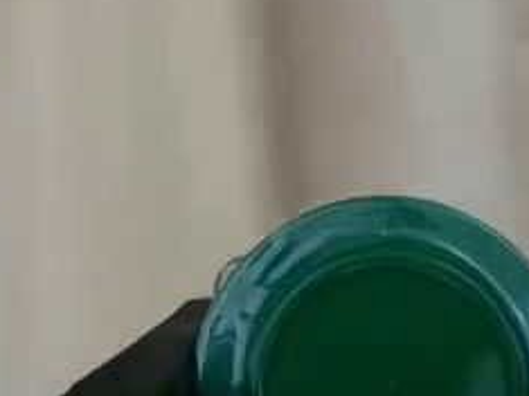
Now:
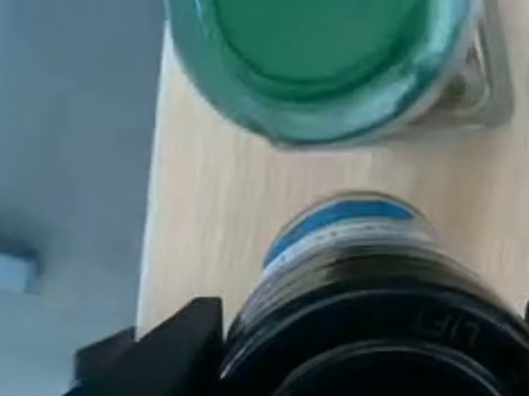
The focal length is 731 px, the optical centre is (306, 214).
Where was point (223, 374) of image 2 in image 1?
on the gripper
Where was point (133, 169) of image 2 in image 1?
out of view
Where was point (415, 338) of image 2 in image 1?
moved
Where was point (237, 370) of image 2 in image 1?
on the gripper
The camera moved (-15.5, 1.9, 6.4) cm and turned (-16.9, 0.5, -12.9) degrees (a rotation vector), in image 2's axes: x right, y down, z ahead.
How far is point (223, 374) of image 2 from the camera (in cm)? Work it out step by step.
In image 1: it moves with the camera, so can't triangulate
Depth by eye: about 7.9 cm
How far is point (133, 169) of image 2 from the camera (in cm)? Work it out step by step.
In image 1: out of view, so can't triangulate
Depth by eye: about 120.2 cm
